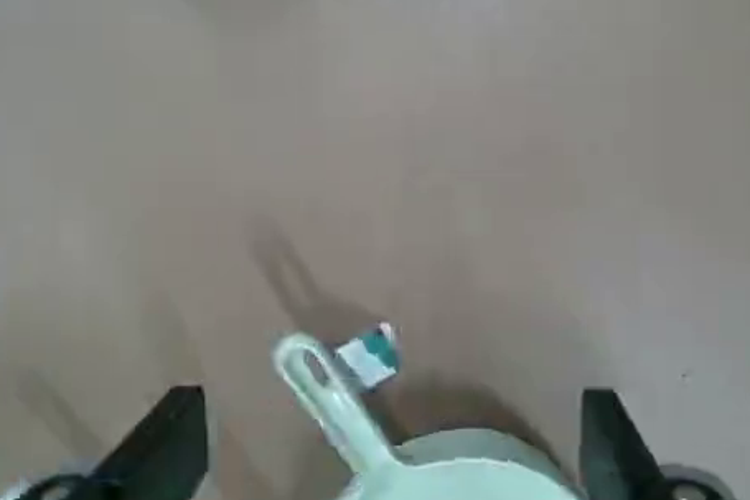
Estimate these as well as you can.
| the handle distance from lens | 44 cm |
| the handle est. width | 3 cm |
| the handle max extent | 12 cm |
